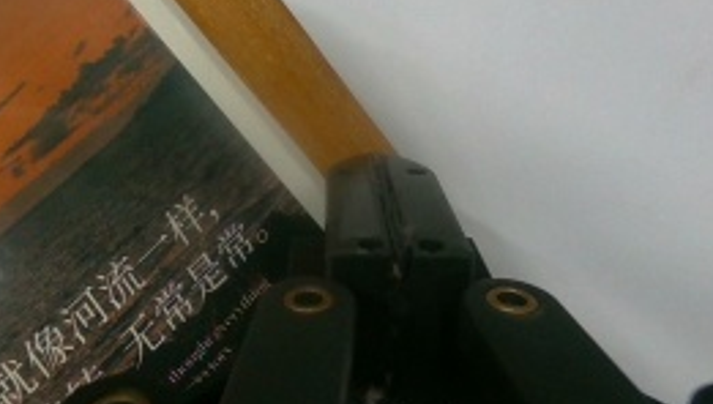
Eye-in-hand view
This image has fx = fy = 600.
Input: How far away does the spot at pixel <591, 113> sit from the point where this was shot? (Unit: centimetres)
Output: Looks like 15.5 cm.
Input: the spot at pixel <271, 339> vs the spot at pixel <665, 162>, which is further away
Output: Probably the spot at pixel <665, 162>.
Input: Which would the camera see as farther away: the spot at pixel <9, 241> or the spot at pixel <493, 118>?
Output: The spot at pixel <493, 118> is farther.
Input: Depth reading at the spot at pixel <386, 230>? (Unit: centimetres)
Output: 8.4 cm from the camera.
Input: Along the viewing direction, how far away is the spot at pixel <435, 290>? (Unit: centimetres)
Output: 7.9 cm from the camera.
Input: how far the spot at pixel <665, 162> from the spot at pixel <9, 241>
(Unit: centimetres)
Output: Somewhere around 14.4 cm.
